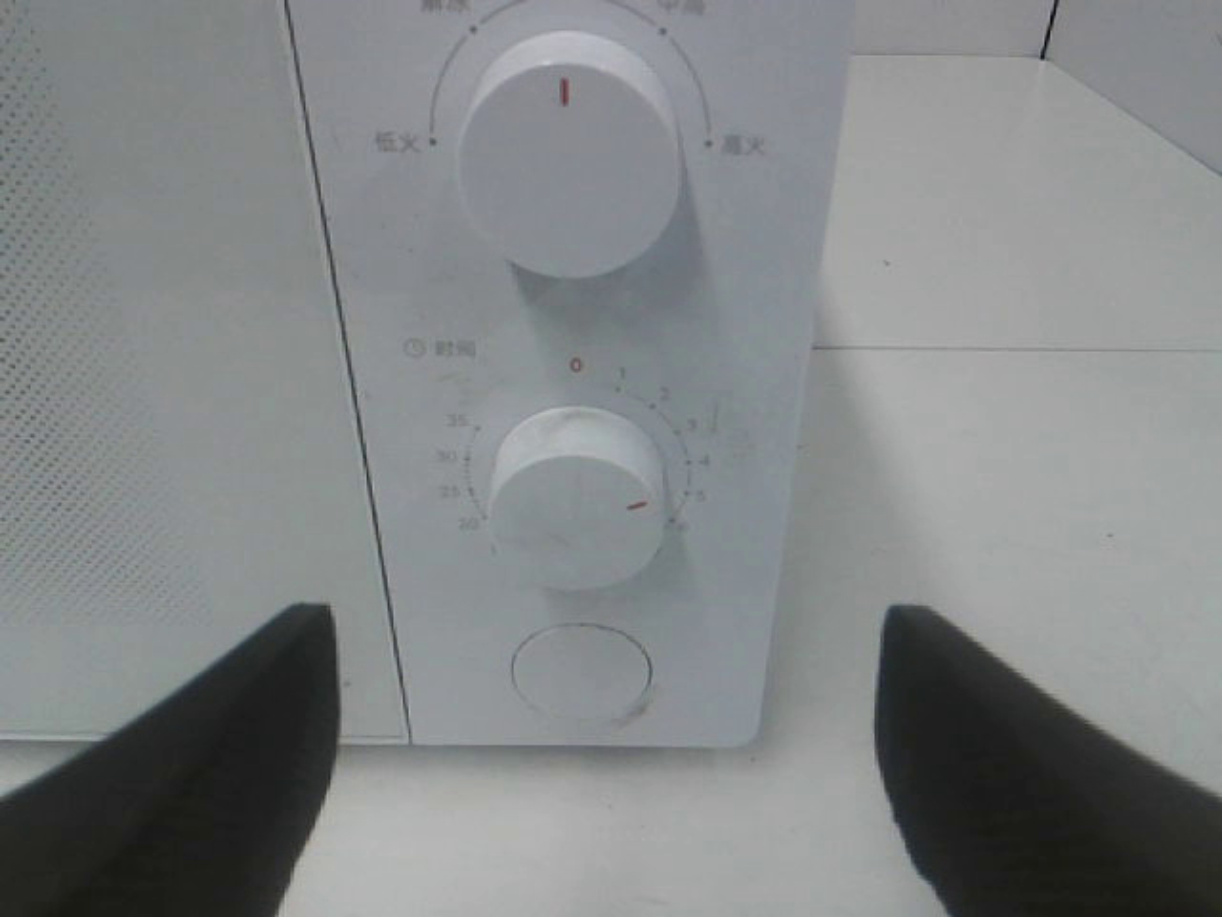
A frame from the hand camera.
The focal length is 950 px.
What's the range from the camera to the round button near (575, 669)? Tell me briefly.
Maybe 25.1 centimetres.

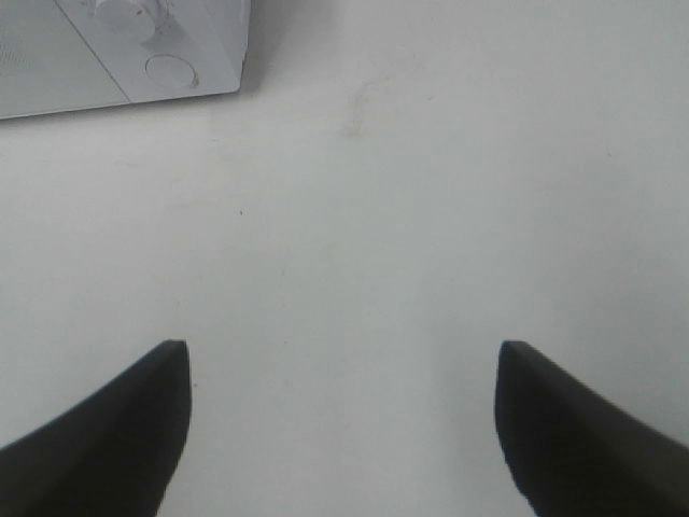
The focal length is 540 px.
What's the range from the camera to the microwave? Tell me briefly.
Maybe 39.5 centimetres.

